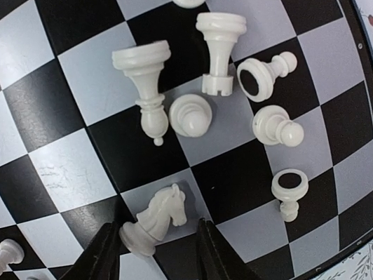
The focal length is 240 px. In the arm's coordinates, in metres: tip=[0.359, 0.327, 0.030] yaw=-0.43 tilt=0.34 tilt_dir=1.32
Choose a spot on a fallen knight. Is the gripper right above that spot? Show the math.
Fallen knight: pixel (156, 212)
Spot straight below the gripper: (156, 232)
Gap right in the image ≈ 0.000 m
Gap up in the image ≈ 0.012 m
Image right, in the arm's axes = (cos(yaw), sin(yaw)) = (cos(-0.43), sin(-0.43)) = (0.909, -0.417)
Image up, in the arm's axes = (-sin(yaw), cos(yaw)) = (0.417, 0.909)
Move = gap right · image right + gap up · image up = 0.000 · (0.909, -0.417) + 0.012 · (0.417, 0.909) = (0.005, 0.011) m
Target = tip + move = (0.359, 0.327) + (0.005, 0.011) = (0.364, 0.338) m
Length of the move = √(0.005² + 0.011²) = 0.012 m
Lined up (within 0.02 m)? 0.012 < 0.02, so yes
